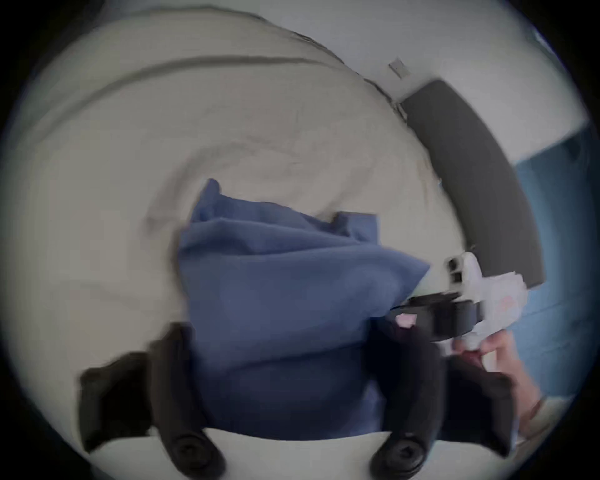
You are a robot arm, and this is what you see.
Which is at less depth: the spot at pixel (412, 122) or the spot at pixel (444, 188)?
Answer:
It looks like the spot at pixel (444, 188) is nearer.
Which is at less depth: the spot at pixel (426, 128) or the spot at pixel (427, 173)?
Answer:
It looks like the spot at pixel (427, 173) is nearer.
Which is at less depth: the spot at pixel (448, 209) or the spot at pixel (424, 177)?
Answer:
It looks like the spot at pixel (424, 177) is nearer.
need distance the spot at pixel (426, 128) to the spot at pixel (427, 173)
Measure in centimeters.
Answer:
It comes to 69.7 centimetres.
